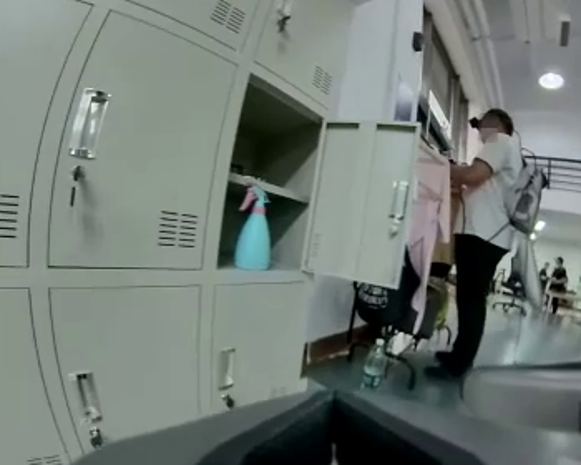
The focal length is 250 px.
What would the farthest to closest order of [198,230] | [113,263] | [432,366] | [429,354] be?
1. [429,354]
2. [432,366]
3. [198,230]
4. [113,263]

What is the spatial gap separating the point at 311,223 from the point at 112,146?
1.515 feet

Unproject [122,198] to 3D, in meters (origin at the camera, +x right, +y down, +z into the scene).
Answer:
(-0.267, -0.059, 0.371)

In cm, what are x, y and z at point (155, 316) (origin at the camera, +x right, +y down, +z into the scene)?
(-24.5, 14.3, 41.1)

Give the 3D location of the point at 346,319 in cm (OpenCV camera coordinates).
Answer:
(35.6, 56.5, 152.7)

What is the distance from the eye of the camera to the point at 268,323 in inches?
22.97

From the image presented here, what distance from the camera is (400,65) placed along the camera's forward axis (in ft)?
5.70

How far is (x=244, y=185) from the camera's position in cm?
58.5

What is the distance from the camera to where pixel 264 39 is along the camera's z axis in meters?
0.50

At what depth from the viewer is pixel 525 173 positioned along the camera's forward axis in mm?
1049

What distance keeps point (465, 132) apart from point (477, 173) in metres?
2.96

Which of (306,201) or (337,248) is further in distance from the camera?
(306,201)

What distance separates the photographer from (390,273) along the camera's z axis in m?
0.56

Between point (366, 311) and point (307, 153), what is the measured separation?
78.0cm

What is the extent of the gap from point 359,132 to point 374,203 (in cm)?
19.3

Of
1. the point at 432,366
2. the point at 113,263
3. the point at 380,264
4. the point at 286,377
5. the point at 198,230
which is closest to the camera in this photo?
the point at 113,263

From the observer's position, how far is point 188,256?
1.479 feet

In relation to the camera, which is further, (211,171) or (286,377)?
(286,377)

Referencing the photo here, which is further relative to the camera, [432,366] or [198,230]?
[432,366]

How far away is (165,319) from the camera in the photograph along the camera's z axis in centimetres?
42.4

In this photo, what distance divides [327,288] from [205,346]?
97.9 centimetres

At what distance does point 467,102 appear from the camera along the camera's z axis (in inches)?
128.13

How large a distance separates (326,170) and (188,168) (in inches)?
13.82
